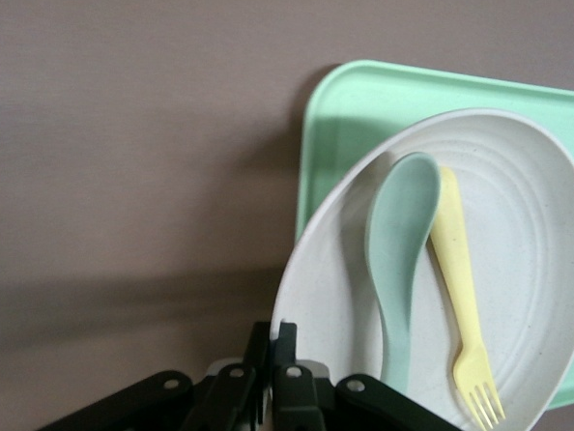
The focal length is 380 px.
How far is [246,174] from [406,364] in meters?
0.125

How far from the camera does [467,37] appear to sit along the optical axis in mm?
227

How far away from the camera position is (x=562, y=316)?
0.207 meters

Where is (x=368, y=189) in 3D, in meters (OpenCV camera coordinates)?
(0.034, -0.011, 0.157)

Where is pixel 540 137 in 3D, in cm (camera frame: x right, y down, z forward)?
(11.4, -3.5, 16.4)

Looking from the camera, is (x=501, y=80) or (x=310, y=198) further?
(x=501, y=80)

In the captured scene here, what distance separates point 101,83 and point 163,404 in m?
0.143

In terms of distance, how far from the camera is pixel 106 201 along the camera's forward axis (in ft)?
0.611

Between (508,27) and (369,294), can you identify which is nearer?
(369,294)

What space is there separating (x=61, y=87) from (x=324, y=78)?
0.128m

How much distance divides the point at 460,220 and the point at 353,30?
0.386 ft

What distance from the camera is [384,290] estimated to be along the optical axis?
6.32 inches

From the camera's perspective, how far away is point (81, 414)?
99mm

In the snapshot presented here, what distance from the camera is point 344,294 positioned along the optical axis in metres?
0.167

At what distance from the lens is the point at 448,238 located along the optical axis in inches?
6.99

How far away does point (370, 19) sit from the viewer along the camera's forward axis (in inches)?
8.12

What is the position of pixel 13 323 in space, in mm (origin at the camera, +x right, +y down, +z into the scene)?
(-134, 53, 185)

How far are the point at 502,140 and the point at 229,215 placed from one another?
0.140 meters

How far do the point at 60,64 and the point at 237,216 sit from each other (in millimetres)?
108

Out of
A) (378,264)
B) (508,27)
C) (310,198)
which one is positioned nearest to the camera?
(378,264)

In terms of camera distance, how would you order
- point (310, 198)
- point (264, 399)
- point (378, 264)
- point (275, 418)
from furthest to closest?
point (310, 198) > point (378, 264) > point (264, 399) > point (275, 418)

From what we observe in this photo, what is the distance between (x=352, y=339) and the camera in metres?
0.173

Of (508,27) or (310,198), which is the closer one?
(310,198)
